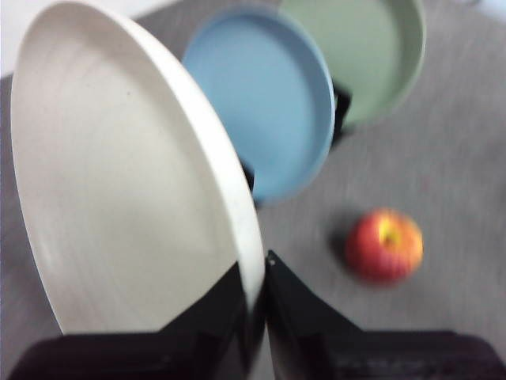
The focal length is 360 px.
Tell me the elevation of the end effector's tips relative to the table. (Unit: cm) 24.8
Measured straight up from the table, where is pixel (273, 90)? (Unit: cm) 12.3
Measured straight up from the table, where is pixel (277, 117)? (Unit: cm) 10.6
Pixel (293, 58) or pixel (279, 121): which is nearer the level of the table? pixel (279, 121)
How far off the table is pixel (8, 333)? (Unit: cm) 0.0
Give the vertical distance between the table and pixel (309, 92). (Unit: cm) 14.1
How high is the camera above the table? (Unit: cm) 37.4
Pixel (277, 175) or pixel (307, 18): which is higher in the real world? pixel (307, 18)
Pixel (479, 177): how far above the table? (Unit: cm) 0.0
